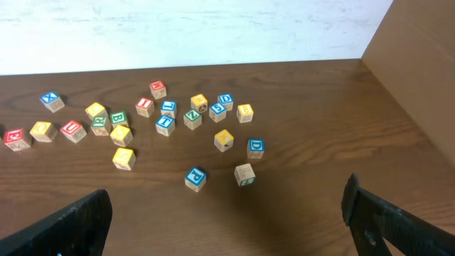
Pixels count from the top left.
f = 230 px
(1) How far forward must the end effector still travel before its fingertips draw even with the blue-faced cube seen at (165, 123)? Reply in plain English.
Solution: I'd say 37.8 cm.
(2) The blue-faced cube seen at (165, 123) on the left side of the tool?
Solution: yes
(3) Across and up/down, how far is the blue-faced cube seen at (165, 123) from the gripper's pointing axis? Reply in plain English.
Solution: You'd move 13.1 cm to the left and 12.6 cm down.
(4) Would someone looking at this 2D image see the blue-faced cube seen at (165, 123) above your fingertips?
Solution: Yes.
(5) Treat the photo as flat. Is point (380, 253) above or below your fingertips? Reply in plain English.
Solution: Point (380, 253) appears below the fingertips in the photo.
